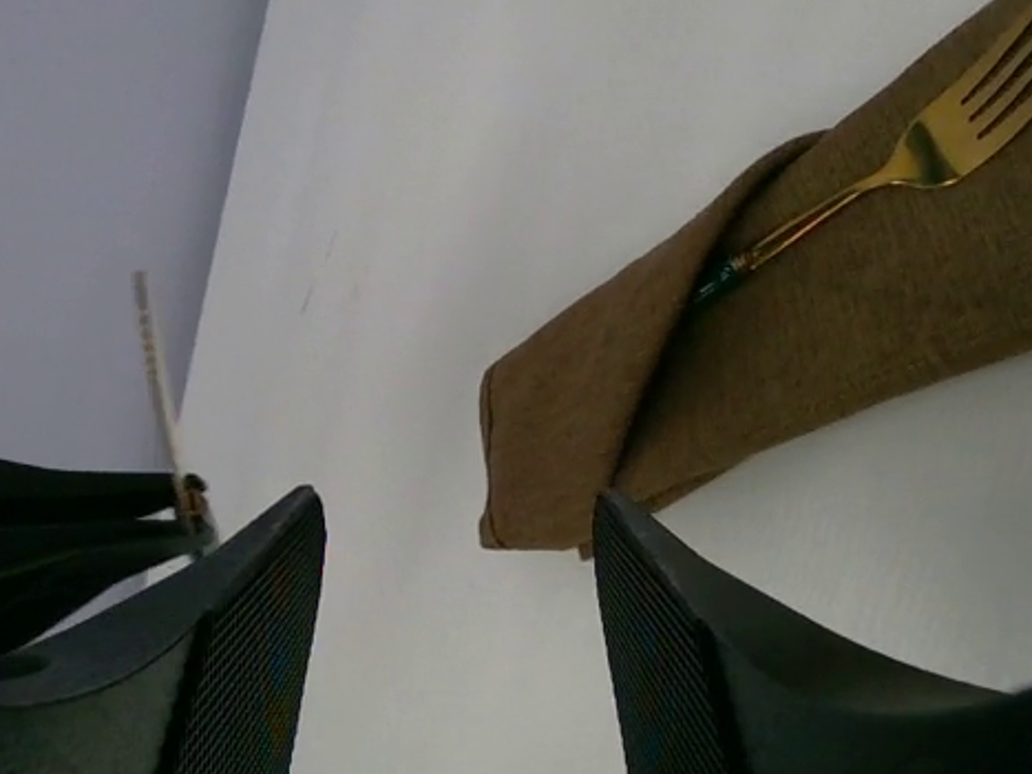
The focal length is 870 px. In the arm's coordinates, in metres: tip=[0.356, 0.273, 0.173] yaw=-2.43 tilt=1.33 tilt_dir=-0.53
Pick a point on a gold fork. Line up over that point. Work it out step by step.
Gold fork: at (984, 109)
Where the gripper would land: (897, 570)
Offset right in the picture ≈ 0.051 m
Offset up in the picture ≈ 0.109 m
Picture right, in the arm's axes = (cos(yaw), sin(yaw)) = (cos(-2.43), sin(-2.43)) = (-0.757, -0.653)
Picture up, in the arm's axes = (-sin(yaw), cos(yaw)) = (0.653, -0.757)
Move = offset right * picture right + offset up * picture up = 0.051 * (-0.757, -0.653) + 0.109 * (0.653, -0.757) = (0.033, -0.116) m
New position = tip + move = (0.356, 0.273) + (0.033, -0.116) = (0.389, 0.157) m
Distance to move = sqrt(0.033^2 + (-0.116)^2) = 0.121 m
Lined up before the move (within 0.02 m)? 0.121 >= 0.02, so no
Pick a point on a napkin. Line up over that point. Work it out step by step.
Napkin: at (639, 394)
Where the gripper would land: (897, 570)
Offset right in the picture ≈ -0.063 m
Offset up in the picture ≈ 0.061 m
Picture right, in the arm's axes = (cos(yaw), sin(yaw)) = (cos(-2.43), sin(-2.43)) = (-0.757, -0.653)
Picture up, in the arm's axes = (-sin(yaw), cos(yaw)) = (0.653, -0.757)
Move = offset right * picture right + offset up * picture up = -0.063 * (-0.757, -0.653) + 0.061 * (0.653, -0.757) = (0.088, -0.005) m
New position = tip + move = (0.356, 0.273) + (0.088, -0.005) = (0.444, 0.268) m
Distance to move = sqrt(0.088^2 + (-0.005)^2) = 0.088 m
Lined up before the move (within 0.02 m)? 0.088 >= 0.02, so no
